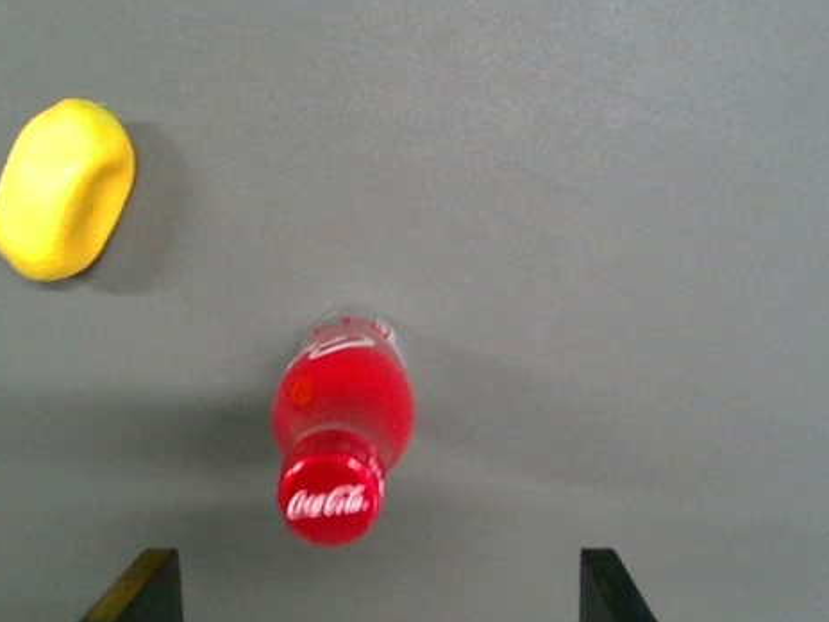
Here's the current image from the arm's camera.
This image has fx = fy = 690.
[request] In terms of depth, which comes first from the camera: the bottle at pixel (342, 404) or the lemon at pixel (63, 190)?
[reply] It looks like the bottle is nearer.
[request] Whats the length of the lemon at pixel (63, 190)
[cm]
[reply] About 8 cm.
